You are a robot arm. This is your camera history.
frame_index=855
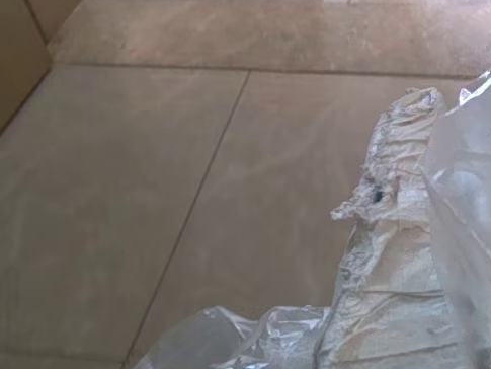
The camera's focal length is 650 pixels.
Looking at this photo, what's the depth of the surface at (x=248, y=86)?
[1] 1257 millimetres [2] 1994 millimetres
1
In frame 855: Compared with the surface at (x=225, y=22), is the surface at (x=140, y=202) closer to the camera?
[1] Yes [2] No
1
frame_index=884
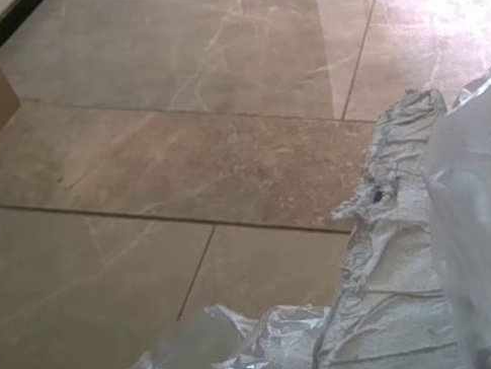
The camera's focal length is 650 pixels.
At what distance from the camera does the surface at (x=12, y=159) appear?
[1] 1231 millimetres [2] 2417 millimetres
1
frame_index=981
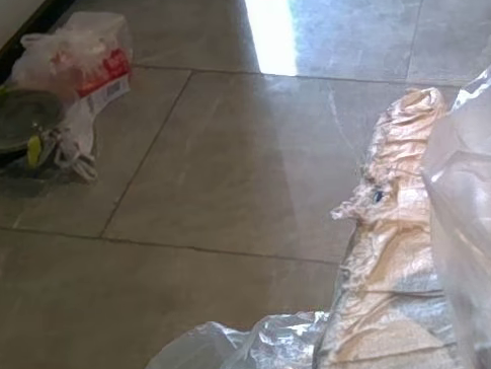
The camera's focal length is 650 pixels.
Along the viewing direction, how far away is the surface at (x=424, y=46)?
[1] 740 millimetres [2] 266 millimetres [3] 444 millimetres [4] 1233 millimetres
4
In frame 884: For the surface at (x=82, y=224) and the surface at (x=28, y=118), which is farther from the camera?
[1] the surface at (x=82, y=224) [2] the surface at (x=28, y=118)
2
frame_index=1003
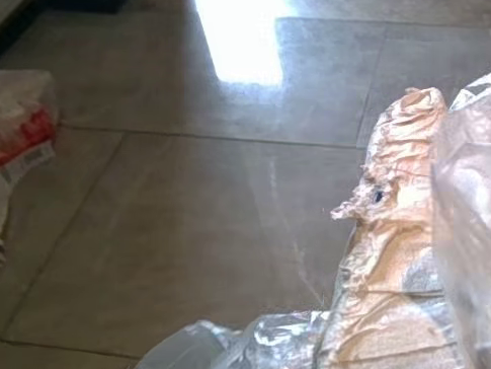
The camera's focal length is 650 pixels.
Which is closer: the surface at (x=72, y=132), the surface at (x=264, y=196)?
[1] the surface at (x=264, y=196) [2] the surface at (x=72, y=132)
1
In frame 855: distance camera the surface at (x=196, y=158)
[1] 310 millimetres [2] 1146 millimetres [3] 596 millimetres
2
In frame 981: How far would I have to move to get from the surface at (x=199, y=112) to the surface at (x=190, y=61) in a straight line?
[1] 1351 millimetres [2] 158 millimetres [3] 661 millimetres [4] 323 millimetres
2
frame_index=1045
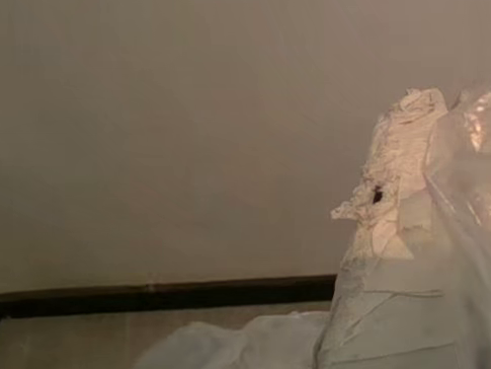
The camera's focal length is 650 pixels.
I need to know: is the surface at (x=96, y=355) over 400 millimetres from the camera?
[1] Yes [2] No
1
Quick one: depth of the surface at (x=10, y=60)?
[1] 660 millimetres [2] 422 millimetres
1
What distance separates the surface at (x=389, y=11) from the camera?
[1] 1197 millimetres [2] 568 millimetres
2
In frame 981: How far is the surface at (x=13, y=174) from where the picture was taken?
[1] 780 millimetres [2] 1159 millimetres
2
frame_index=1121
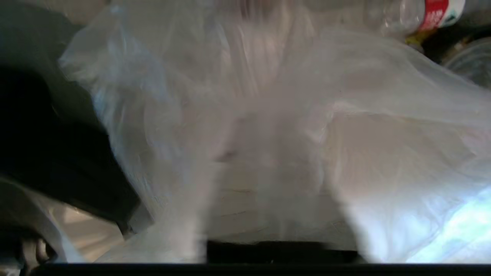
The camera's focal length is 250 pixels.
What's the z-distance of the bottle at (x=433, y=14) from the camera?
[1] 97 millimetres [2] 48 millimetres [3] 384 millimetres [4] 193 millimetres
3
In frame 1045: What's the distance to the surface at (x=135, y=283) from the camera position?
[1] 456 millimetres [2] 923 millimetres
2
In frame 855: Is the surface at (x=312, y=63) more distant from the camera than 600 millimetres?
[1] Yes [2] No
1
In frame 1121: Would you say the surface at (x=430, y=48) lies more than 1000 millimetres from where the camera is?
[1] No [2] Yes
1
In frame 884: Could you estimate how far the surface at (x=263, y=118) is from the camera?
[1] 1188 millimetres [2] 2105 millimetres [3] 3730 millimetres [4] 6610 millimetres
1
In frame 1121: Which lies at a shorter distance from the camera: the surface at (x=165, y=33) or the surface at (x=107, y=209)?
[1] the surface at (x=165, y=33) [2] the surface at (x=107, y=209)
2
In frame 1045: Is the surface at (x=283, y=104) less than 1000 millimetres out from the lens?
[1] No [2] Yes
2
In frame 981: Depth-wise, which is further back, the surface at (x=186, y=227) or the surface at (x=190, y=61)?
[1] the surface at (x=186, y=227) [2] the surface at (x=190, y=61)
2
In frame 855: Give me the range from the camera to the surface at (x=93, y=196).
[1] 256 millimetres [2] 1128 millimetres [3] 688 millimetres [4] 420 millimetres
2
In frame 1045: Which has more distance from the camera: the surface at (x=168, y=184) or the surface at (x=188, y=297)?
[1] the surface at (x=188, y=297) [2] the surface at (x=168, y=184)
1
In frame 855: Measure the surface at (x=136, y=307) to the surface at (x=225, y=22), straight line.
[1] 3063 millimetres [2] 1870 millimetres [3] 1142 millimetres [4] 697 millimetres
4
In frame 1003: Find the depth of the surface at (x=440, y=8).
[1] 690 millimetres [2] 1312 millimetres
2
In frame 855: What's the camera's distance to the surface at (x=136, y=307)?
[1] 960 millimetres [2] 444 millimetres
1
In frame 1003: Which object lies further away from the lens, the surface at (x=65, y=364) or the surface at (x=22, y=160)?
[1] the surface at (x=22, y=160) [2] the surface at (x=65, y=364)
1
